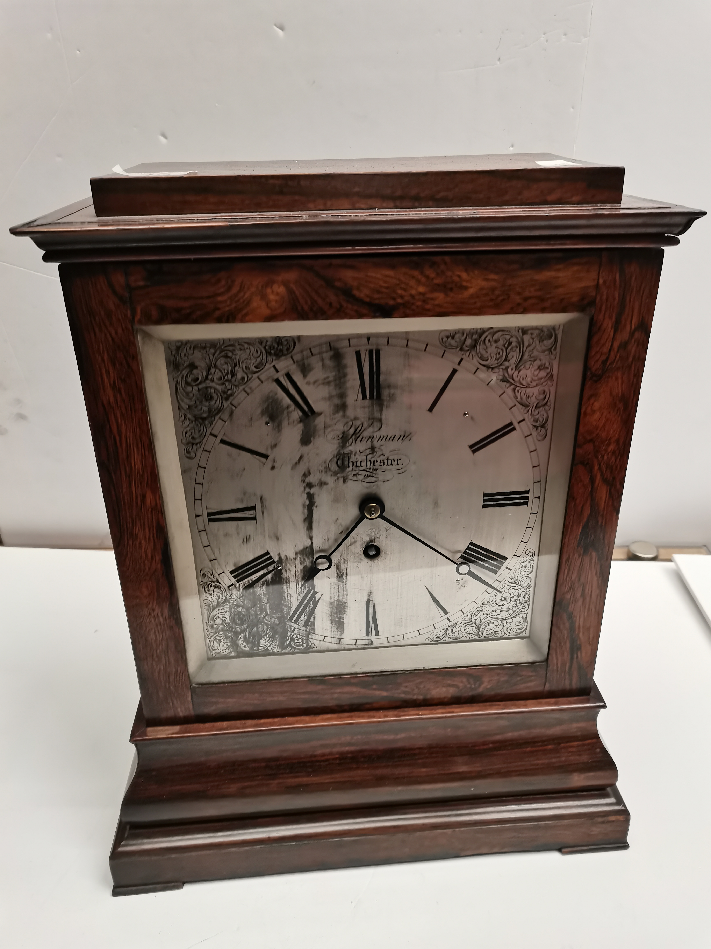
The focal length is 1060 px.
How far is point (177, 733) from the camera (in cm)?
48.3
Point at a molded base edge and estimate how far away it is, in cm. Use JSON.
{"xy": [364, 839], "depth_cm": 48.9}
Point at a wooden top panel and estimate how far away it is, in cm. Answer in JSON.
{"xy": [353, 186], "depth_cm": 40.2}
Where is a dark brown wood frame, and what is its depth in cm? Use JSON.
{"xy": [378, 721], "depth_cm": 49.0}
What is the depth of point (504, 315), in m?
0.42
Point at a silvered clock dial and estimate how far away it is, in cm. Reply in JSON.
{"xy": [363, 487], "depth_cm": 45.6}
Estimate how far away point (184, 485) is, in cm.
44.9
